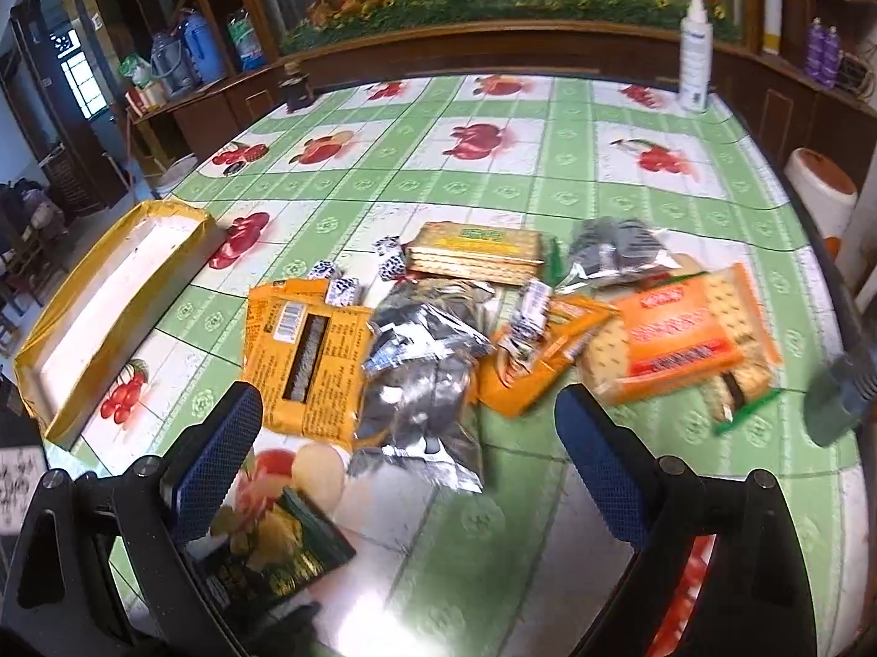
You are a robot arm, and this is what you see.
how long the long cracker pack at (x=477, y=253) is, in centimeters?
Around 9.3 centimeters.
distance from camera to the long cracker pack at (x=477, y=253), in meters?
Around 0.250 meters.
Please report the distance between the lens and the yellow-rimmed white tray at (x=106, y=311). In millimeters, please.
Around 347 millimeters.
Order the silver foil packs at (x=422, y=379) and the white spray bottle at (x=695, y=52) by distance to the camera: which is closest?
The silver foil packs.
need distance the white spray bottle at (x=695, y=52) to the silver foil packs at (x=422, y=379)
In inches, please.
Around 20.6 inches.
